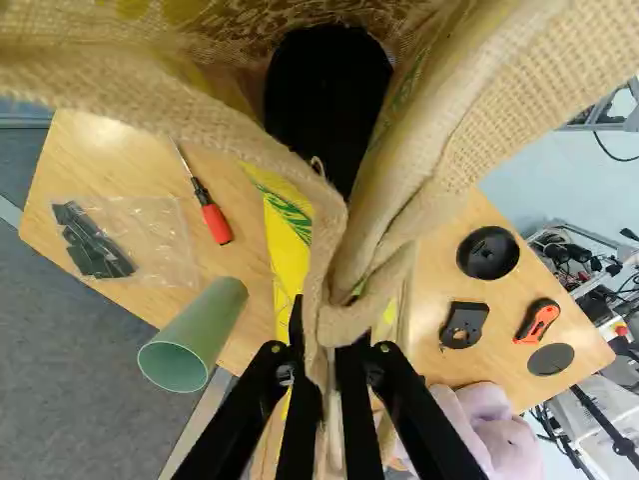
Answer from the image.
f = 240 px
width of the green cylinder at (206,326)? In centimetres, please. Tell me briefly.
The width of the green cylinder at (206,326) is 7.8 centimetres.
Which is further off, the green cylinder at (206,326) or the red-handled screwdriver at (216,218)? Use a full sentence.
In terms of distance to the camera, between the green cylinder at (206,326) and the red-handled screwdriver at (216,218) the larger belongs to the red-handled screwdriver.
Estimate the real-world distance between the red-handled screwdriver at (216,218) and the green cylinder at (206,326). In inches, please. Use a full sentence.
The red-handled screwdriver at (216,218) and the green cylinder at (206,326) are 6.5 inches apart.
